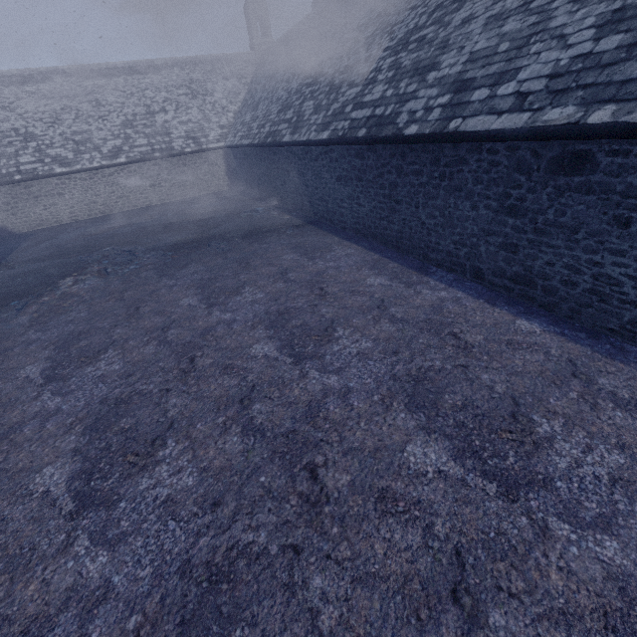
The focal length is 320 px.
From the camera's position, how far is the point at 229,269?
31.6 ft

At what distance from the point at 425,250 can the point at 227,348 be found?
5.33 meters

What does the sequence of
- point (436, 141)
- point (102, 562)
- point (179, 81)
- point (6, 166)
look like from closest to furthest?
point (102, 562)
point (436, 141)
point (6, 166)
point (179, 81)

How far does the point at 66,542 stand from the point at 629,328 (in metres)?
7.65

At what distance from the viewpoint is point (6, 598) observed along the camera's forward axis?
9.83 ft

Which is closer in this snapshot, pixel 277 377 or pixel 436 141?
pixel 277 377

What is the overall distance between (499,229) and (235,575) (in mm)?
6550

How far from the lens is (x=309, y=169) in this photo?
12.3m

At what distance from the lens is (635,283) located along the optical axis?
4.41 metres

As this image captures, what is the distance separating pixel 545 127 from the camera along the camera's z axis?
181 inches

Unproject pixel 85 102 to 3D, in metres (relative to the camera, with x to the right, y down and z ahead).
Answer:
(-16.05, -14.89, 21.91)

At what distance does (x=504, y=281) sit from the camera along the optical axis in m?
6.26

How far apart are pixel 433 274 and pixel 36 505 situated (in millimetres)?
7855

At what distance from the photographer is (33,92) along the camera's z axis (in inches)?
841

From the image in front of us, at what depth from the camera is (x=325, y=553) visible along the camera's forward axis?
2.96m

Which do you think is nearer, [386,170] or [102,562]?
[102,562]

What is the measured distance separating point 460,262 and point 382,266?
1.93 metres

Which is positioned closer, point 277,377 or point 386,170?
point 277,377

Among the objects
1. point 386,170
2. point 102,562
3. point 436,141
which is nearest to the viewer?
point 102,562

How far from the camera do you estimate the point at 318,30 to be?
55.7 feet

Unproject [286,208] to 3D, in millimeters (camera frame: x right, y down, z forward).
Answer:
(-1604, -5455, 15797)

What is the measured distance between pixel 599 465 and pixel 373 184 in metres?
7.87

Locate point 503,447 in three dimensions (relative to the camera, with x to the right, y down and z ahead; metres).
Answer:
(2.10, 1.46, 3.62)
